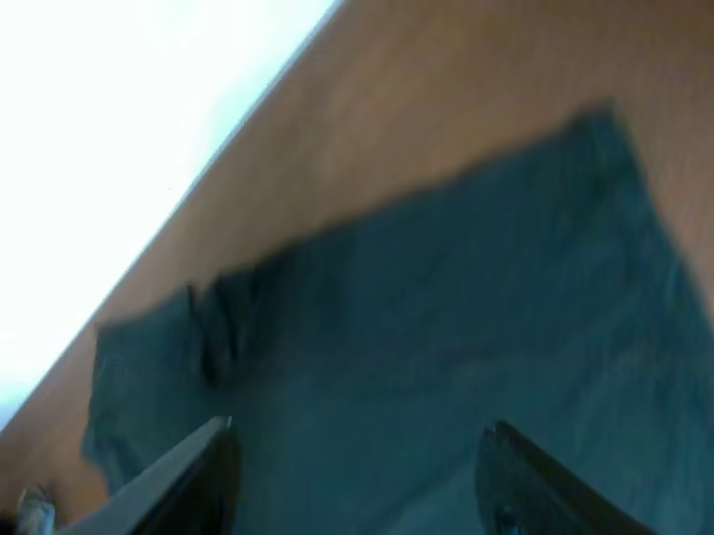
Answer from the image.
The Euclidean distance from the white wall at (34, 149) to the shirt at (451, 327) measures 42.8cm.
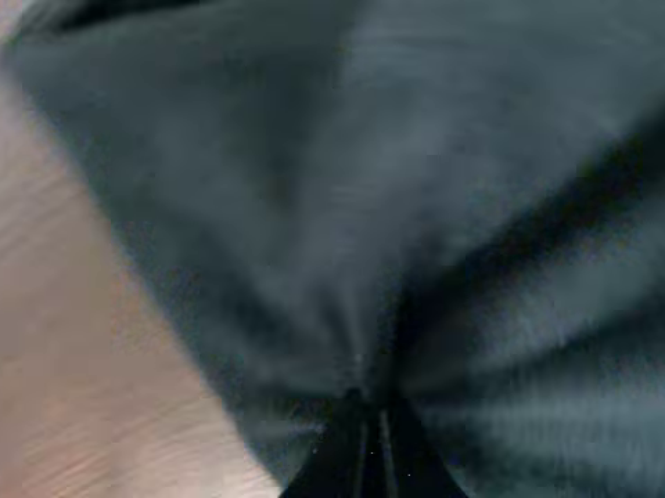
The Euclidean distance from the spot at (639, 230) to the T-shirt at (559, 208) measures 1.8cm.
